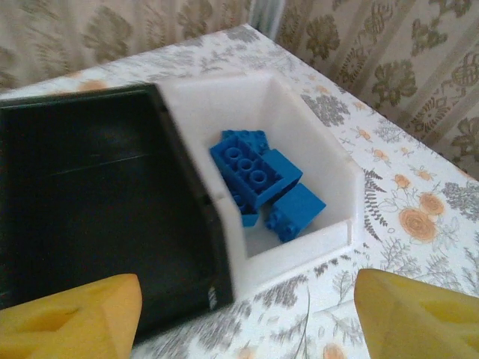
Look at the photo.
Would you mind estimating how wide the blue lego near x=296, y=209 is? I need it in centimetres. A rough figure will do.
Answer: Probably around 3 centimetres.
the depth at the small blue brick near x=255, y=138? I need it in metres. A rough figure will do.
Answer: I'd estimate 0.31 metres.
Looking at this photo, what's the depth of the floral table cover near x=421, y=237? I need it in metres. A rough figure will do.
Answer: 0.30 metres or so.
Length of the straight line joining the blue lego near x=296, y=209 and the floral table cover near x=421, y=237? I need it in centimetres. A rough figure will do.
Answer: 15 centimetres or so.
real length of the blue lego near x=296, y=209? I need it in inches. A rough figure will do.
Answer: Best guess, 2 inches.
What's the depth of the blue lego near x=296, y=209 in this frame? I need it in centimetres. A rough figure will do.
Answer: I'd estimate 25 centimetres.
